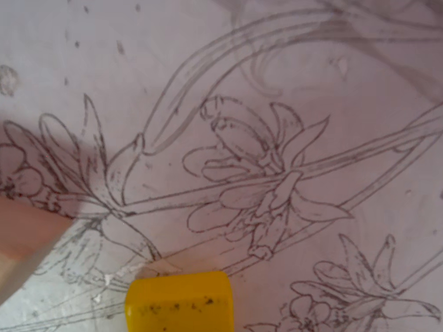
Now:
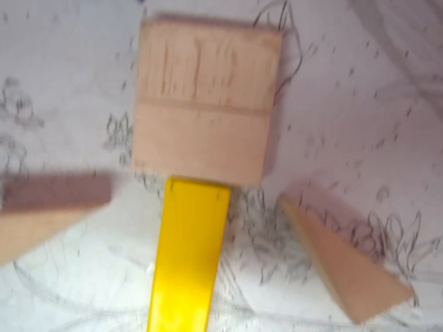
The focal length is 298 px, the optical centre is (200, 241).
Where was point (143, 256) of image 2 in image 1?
out of view
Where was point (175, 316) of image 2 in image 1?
out of view
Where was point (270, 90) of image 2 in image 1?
out of view
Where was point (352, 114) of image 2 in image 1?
out of view
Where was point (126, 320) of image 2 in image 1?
out of view
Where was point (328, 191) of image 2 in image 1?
out of view
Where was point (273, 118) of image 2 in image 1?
out of view
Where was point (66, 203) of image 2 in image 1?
out of view
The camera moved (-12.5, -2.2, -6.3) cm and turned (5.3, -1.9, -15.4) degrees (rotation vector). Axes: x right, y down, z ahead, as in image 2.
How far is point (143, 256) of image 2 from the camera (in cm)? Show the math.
Same point in image 1: out of view, so can't triangulate
Depth ~ 16.0 cm
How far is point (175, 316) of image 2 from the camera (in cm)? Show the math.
Same point in image 1: out of view, so can't triangulate
Depth ~ 15.0 cm
